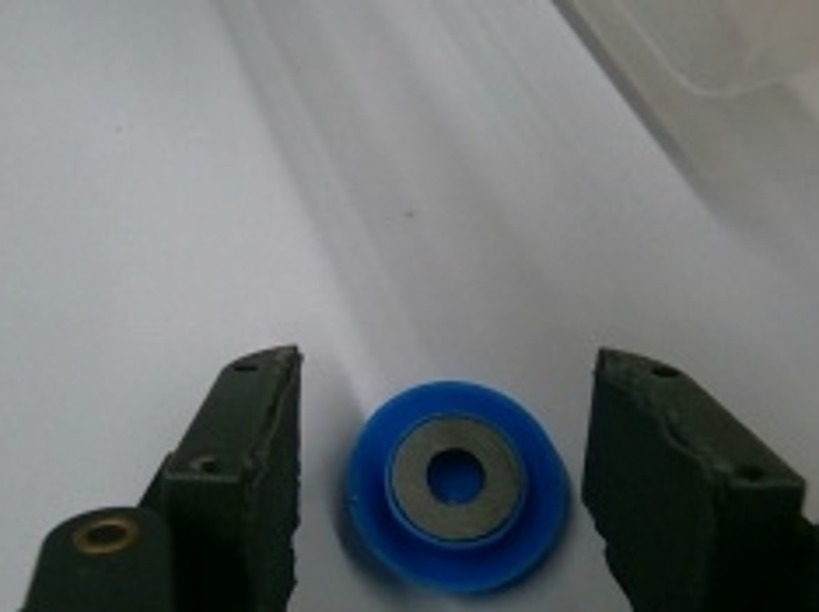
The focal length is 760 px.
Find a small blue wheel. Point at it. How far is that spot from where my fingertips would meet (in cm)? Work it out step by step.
Where the fingertips would meet: pixel (429, 393), depth ≈ 11.2 cm
Small blue wheel: pixel (456, 498), depth ≈ 10.3 cm
Ahead = object depth - fingertip depth = 10.3 - 11.2 = -0.9 cm
Right of the fingertips ≈ 0.3 cm
Down from the fingertips ≈ 1.4 cm
Distance = sqrt(ahead^2 + right^2 + down^2) = sqrt((-0.9)^2 + 0.3^2 + 1.4^2) = 1.7 cm
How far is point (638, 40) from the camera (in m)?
0.15
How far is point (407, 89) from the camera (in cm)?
14.4
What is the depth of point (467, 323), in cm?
12.2
